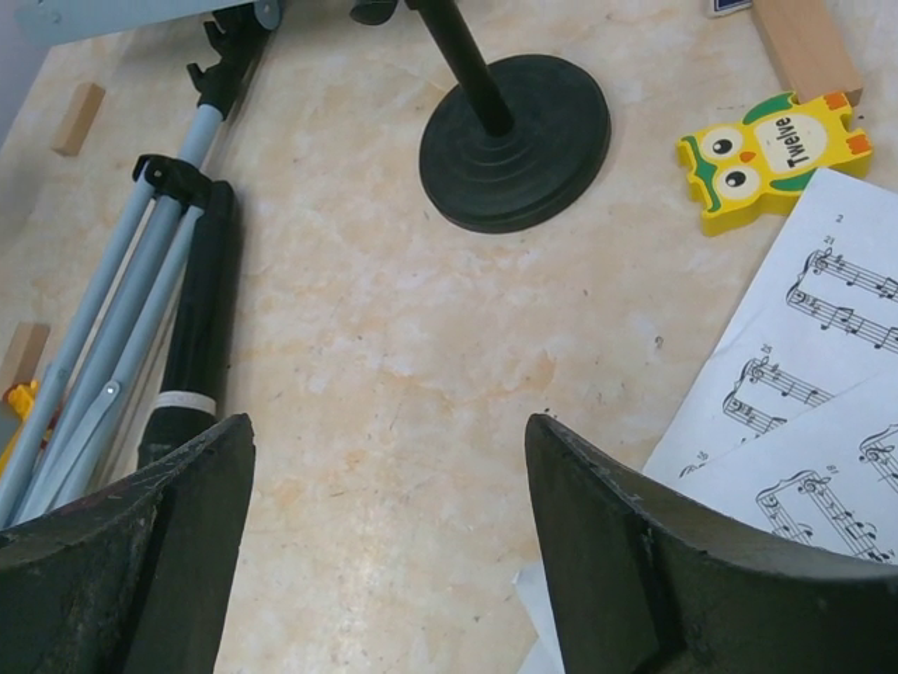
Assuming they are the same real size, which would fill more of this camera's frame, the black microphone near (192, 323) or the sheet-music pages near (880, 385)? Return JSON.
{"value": "the sheet-music pages"}

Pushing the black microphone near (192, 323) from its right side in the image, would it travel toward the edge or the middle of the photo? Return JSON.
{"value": "the edge"}

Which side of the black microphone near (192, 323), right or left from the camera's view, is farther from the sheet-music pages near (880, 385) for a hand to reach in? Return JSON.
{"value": "left"}

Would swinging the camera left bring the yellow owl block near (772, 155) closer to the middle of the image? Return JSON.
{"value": "no"}

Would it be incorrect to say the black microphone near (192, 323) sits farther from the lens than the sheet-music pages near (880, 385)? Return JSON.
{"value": "no"}

